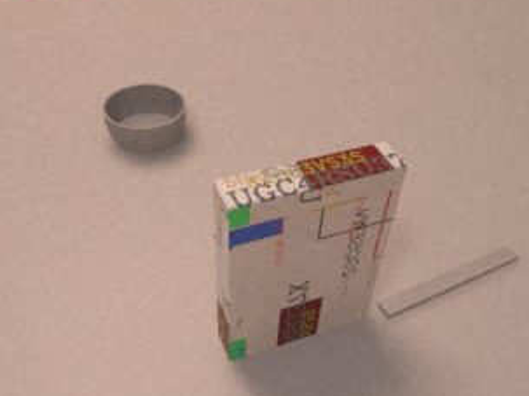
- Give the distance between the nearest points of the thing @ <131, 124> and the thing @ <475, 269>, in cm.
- 17.9 centimeters
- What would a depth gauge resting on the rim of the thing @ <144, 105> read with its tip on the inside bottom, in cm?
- 2.1 centimeters
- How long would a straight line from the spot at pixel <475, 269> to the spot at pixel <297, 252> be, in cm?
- 13.5 centimeters
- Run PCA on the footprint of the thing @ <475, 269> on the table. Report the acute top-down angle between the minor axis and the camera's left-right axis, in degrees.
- 60 deg
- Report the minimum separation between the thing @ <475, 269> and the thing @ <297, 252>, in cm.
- 1.0 centimeters
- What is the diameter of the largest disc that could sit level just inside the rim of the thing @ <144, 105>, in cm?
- 5.3 centimeters
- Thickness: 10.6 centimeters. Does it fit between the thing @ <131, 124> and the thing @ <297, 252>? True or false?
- True
